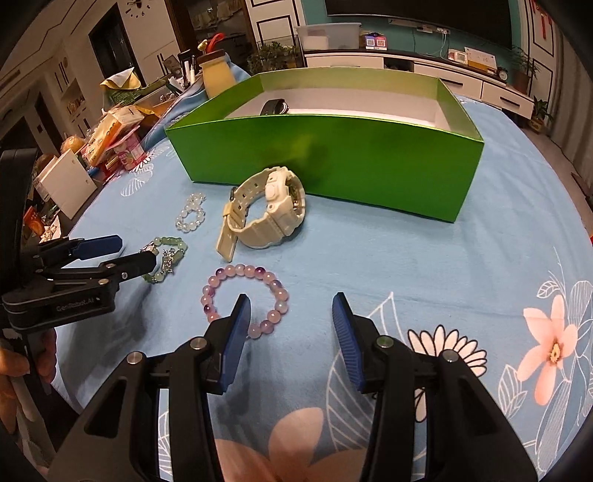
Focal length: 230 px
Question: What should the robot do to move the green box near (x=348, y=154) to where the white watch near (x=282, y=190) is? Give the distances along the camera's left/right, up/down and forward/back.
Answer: left by 4.5 cm, then down by 2.6 cm, then forward by 0.1 cm

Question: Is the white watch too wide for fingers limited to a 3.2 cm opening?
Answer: yep

